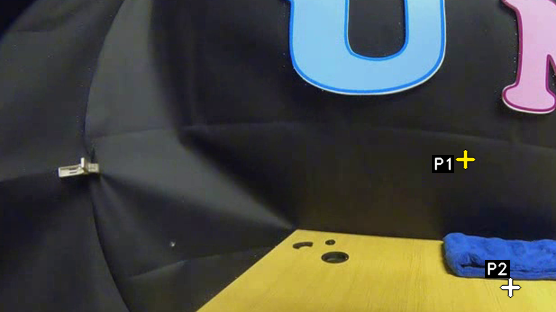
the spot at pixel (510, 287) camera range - 13.0 inches
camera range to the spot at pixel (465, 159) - 19.4 inches
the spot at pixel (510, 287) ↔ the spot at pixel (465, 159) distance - 11.8 inches
